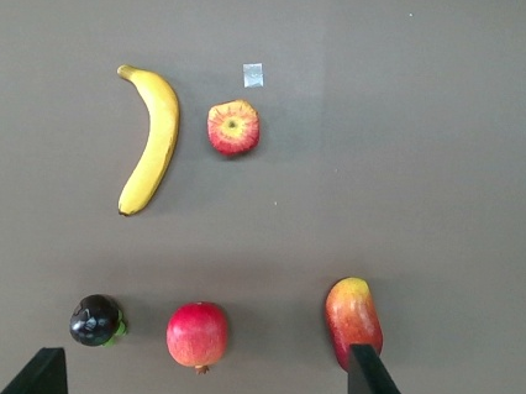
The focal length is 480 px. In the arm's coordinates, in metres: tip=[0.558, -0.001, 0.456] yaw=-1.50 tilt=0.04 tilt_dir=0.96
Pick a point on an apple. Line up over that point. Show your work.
Apple: at (233, 129)
Spot straight below the gripper: (244, 200)
Gap right in the picture ≈ -0.010 m
Gap up in the picture ≈ 0.092 m
Picture right, in the arm's axes = (cos(yaw), sin(yaw)) = (cos(-1.50), sin(-1.50)) = (0.071, -0.997)
Picture up, in the arm's axes = (-sin(yaw), cos(yaw)) = (0.997, 0.071)
Move = gap right × picture right + gap up × picture up = -0.010 × (0.071, -0.997) + 0.092 × (0.997, 0.071) = (0.091, 0.017) m
Target = tip + move = (0.558, -0.001) + (0.091, 0.017) = (0.649, 0.016) m
Length of the move = √(0.091² + 0.017²) = 0.093 m
Lined up before the move (within 0.02 m)? 0.093 ≥ 0.02, so no
